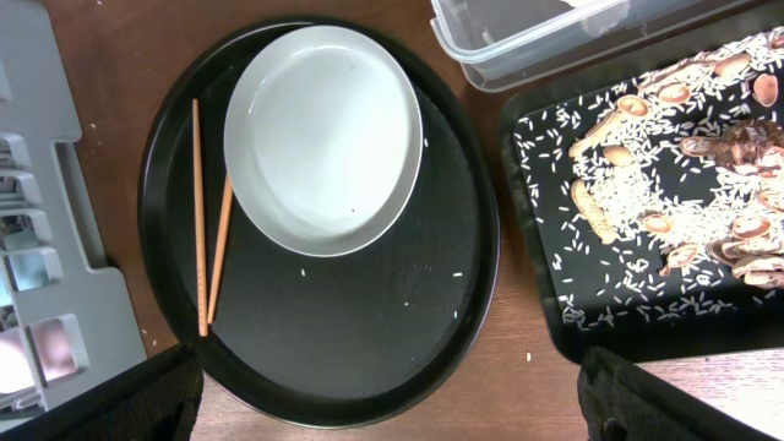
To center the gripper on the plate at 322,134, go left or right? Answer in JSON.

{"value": "left"}

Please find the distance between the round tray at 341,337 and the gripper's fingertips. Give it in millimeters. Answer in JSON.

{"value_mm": 282}

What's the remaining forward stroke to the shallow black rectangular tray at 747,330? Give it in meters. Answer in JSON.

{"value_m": 0.124}

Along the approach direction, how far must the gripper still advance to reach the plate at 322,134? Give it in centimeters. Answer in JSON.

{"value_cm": 27.3}

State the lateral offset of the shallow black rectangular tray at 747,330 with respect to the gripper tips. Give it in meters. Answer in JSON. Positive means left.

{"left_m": -0.222}

